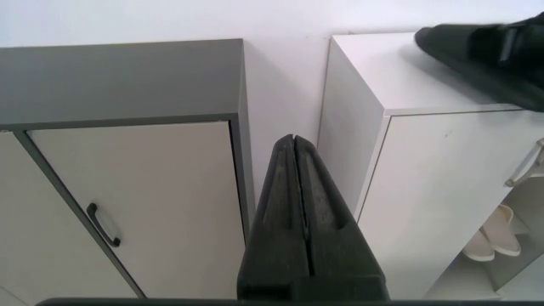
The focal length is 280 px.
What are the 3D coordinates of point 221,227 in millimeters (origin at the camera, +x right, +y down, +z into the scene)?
(-79, 115, 454)

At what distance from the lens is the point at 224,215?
1.420 ft

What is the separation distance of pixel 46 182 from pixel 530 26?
0.601m

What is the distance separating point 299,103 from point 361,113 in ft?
0.795

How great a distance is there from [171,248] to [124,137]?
0.244m

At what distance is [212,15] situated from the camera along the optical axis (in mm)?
492

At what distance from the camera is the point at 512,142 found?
37.0 centimetres

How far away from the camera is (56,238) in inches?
18.09

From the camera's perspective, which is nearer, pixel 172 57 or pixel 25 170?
pixel 25 170

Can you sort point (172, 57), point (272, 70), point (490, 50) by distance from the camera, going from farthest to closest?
point (272, 70) → point (172, 57) → point (490, 50)

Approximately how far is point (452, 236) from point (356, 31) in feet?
1.389

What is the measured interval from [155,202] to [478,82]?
449 millimetres

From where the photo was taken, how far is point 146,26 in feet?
1.630

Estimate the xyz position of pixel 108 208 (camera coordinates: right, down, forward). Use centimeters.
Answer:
(-23.7, 7.7, 41.2)

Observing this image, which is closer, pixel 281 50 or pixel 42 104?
pixel 42 104

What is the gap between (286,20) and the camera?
50.6cm

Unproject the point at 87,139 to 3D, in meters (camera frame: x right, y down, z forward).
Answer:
(-0.214, -0.019, 0.330)

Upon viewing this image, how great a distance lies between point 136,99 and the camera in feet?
1.151

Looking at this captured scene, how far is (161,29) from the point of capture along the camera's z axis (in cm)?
50.1

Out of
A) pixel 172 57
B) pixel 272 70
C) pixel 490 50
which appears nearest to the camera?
pixel 490 50

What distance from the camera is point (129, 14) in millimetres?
482

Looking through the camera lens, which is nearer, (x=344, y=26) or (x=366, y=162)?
(x=366, y=162)

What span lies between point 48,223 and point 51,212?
3.6 cm
